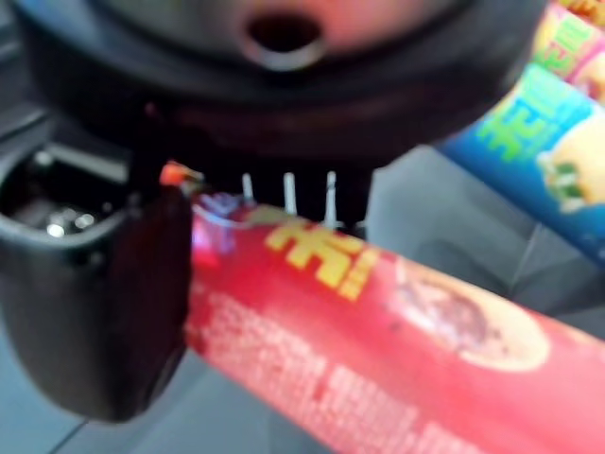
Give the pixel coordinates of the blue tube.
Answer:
[539,142]

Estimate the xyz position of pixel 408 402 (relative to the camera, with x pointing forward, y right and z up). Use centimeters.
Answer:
(6.4, 2.4, -3.7)

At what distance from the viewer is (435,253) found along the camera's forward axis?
0.293 m

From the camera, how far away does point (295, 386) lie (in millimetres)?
72

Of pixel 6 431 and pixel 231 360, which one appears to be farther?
pixel 6 431

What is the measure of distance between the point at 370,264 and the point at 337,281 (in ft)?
0.035

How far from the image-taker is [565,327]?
0.074 metres

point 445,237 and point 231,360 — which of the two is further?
point 445,237

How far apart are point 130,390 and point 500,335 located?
0.089 meters

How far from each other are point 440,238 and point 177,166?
283mm

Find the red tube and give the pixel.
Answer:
(378,349)

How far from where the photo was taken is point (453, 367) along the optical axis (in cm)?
6.5

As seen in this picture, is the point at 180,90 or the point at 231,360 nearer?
the point at 180,90

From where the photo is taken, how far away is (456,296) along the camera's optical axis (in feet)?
0.244

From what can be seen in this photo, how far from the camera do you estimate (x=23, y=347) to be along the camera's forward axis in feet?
0.202

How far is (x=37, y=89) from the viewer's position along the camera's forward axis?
0.051m

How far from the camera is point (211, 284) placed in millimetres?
77

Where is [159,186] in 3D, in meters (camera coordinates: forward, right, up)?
(0.059, -0.029, 0.010)

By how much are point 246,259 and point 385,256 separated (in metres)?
0.039
